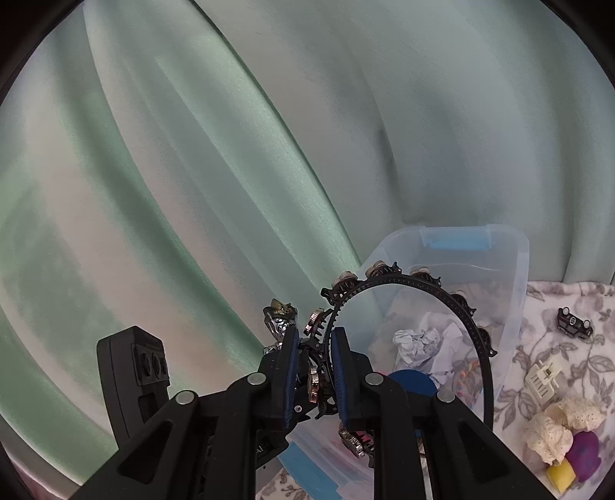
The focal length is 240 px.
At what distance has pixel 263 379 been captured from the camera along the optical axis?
0.076 meters

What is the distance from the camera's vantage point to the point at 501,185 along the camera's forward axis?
0.262 m

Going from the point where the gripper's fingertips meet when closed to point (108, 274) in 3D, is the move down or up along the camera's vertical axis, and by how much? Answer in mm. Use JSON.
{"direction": "up", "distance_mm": 30}

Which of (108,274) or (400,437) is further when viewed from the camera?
(108,274)

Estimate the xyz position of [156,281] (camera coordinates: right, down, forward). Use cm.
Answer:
(-31.1, 2.1, 39.9)

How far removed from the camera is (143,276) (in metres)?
0.387

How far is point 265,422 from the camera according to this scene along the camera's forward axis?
0.062 m

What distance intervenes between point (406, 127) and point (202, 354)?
0.598 meters

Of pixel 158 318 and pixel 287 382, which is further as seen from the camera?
pixel 158 318

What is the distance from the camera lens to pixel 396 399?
0.211ft

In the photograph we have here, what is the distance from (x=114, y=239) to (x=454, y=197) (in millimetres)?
641

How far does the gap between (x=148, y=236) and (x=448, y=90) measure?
574 mm

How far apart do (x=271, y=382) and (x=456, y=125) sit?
0.391m

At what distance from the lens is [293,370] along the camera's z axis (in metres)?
0.084

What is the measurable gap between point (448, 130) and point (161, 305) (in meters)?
0.609

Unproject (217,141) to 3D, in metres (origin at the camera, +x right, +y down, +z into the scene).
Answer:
(-0.191, -0.264, 0.402)

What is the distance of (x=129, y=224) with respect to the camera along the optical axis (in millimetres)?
356

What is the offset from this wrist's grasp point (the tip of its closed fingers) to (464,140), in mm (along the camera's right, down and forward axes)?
(232, -235, 133)

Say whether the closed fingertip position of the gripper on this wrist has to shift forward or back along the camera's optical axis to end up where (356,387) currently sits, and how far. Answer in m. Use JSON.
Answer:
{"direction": "back", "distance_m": 0.055}

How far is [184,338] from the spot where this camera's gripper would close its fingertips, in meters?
0.429

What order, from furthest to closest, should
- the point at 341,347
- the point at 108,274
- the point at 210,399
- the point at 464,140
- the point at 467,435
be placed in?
the point at 108,274 > the point at 464,140 > the point at 341,347 > the point at 210,399 > the point at 467,435

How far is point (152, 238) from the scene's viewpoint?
1.259 ft

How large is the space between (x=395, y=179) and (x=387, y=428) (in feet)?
1.385

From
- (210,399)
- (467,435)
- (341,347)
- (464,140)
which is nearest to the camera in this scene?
(467,435)

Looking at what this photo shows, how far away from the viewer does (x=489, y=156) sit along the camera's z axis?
0.249 metres

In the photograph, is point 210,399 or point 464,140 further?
point 464,140

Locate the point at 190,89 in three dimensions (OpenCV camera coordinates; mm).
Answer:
(-256, -386, 339)
